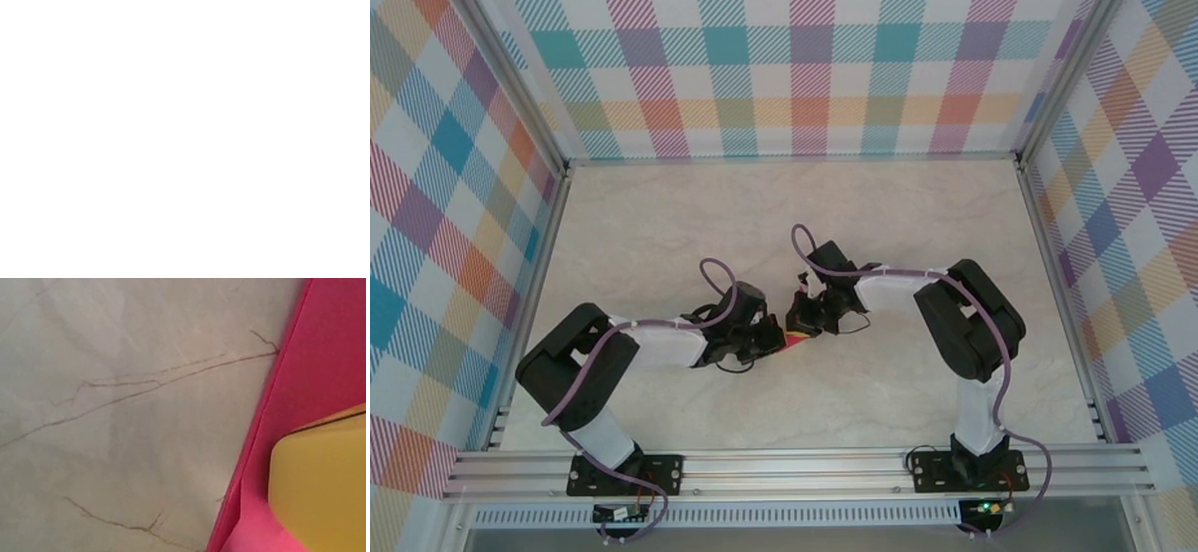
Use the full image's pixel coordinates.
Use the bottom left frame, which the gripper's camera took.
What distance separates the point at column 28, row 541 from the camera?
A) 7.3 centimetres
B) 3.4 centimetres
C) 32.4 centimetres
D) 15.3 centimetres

A)

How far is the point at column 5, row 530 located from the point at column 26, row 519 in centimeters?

0.3 centimetres.

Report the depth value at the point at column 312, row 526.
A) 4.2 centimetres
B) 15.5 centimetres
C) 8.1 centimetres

C)

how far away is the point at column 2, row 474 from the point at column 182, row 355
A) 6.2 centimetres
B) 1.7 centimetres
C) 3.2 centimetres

C)

